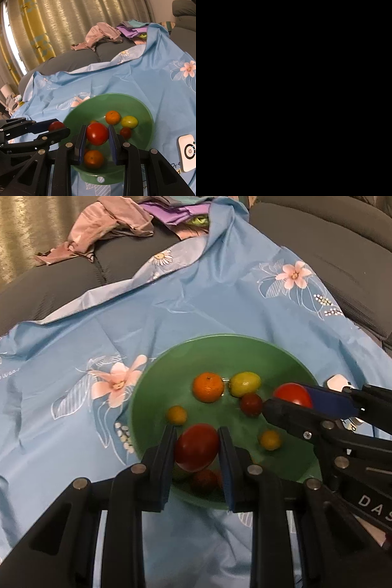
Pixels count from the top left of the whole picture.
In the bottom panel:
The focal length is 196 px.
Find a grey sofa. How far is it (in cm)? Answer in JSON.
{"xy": [342, 253], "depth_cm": 40.5}
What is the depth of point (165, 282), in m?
0.488
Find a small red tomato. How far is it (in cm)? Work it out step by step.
Pixel: (251, 404)
Edge pixels: (248, 417), (253, 392)
Size in pixels = sqrt((253 - 248)**2 + (417 - 392)**2) = 25 px
Physical size ~ 3.2 cm
Depth = focal length * physical size / size in pixels = 196 * 3.2 / 25 = 25.1 cm
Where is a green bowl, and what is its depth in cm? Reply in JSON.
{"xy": [265, 352], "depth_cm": 24.3}
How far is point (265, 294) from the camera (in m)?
0.495
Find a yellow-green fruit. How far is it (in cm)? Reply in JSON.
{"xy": [244, 383], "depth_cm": 25.6}
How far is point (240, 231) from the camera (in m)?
0.506
